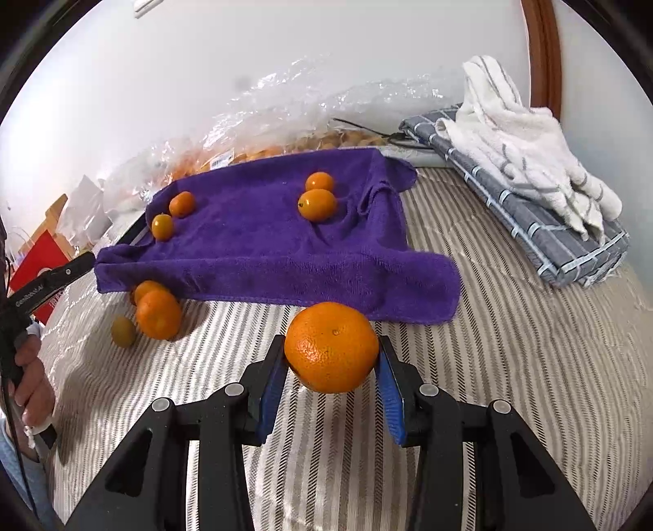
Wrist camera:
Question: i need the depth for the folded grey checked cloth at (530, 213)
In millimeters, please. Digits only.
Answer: 161

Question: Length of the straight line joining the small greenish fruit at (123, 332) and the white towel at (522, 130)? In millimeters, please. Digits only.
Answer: 417

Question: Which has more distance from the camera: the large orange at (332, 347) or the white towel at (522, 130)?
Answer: white towel

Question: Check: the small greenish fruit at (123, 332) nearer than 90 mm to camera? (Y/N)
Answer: N

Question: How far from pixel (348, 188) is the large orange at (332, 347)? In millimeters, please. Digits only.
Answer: 208

